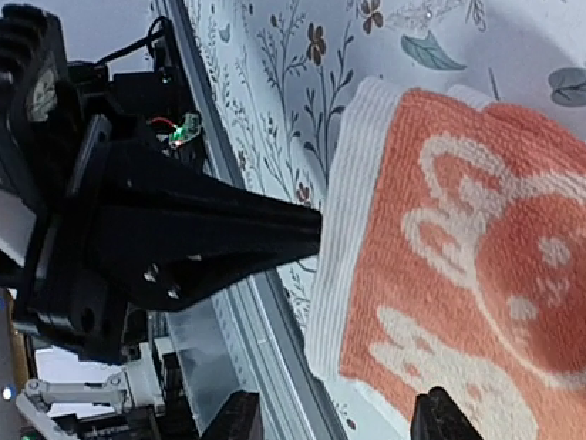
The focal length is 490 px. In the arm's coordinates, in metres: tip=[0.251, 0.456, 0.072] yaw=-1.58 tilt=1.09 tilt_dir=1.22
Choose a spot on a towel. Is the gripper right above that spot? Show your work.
Towel: pixel (501, 268)
Spot straight below the gripper: (486, 350)
Offset right in the image: about 0.008 m
Offset up in the image: about 0.027 m
Image right, in the arm's axes = (cos(yaw), sin(yaw)) = (cos(-1.58), sin(-1.58)) = (-0.009, -1.000)
Image up, in the arm's axes = (-sin(yaw), cos(yaw)) = (1.000, -0.009)
Move = offset right * image right + offset up * image up = 0.008 * (-0.009, -1.000) + 0.027 * (1.000, -0.009) = (0.027, -0.008) m
Target = tip + move = (0.251, 0.456) + (0.027, -0.008) = (0.278, 0.448) m
Length of the move = sqrt(0.027^2 + (-0.008)^2) = 0.028 m
Lined up (within 0.02 m)? 0.028 >= 0.02, so no
